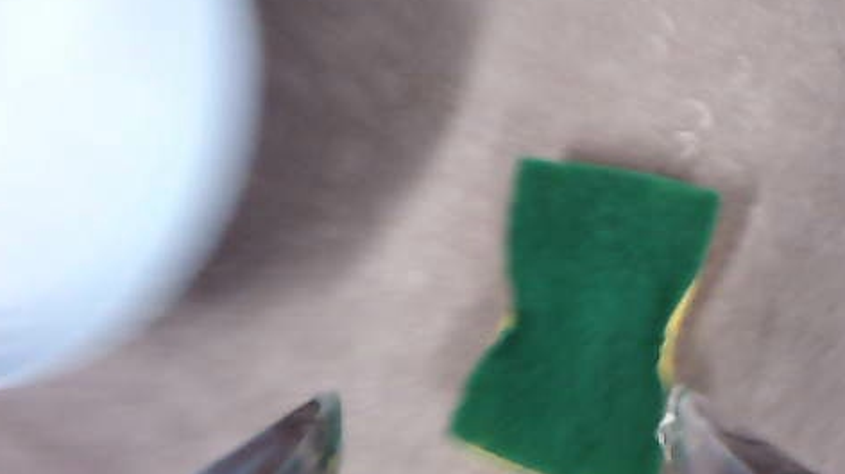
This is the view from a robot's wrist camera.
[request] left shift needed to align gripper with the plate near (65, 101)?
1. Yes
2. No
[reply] 1.
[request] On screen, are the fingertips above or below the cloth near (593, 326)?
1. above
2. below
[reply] 2.
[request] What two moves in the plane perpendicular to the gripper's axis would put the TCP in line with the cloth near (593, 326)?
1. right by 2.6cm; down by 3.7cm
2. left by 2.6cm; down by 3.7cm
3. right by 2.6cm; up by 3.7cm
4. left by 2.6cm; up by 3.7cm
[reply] 1.
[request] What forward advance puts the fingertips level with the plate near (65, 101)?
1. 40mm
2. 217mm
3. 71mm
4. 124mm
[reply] 2.
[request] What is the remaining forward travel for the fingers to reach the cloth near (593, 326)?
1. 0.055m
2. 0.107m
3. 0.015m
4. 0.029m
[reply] 2.
